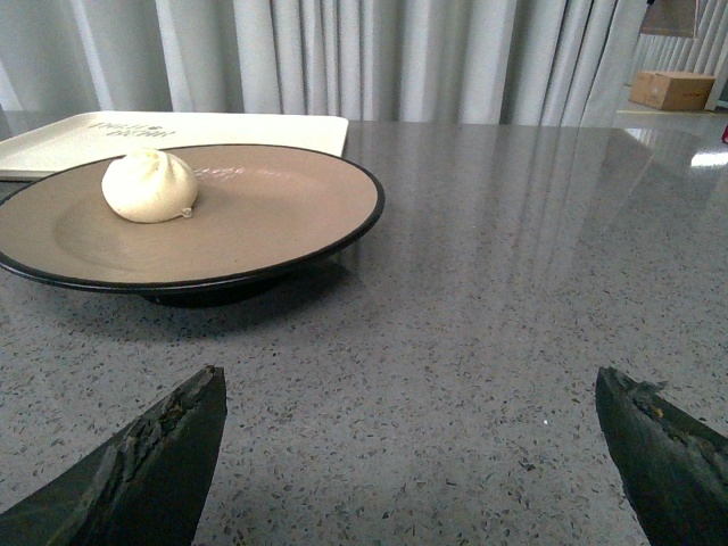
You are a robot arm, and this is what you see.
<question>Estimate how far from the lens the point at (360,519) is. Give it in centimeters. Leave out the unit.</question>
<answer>15.1</answer>
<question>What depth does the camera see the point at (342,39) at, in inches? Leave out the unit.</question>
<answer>25.3</answer>
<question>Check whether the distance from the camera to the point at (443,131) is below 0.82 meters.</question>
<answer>Yes.</answer>
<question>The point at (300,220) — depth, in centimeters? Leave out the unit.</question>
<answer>30.1</answer>
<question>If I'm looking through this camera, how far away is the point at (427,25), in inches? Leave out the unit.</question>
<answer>24.8</answer>
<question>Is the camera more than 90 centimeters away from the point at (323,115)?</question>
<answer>No.</answer>
